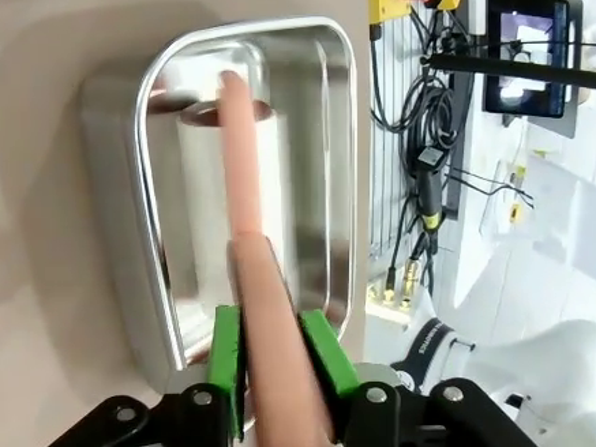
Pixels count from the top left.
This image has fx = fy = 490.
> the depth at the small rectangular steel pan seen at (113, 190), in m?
0.176 metres
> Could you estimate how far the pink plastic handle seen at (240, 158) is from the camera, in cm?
17.2 centimetres
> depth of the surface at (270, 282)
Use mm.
151 millimetres
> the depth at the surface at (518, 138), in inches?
49.4 inches
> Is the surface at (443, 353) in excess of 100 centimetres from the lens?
no
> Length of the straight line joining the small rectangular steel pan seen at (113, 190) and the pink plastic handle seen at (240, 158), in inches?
2.0 inches
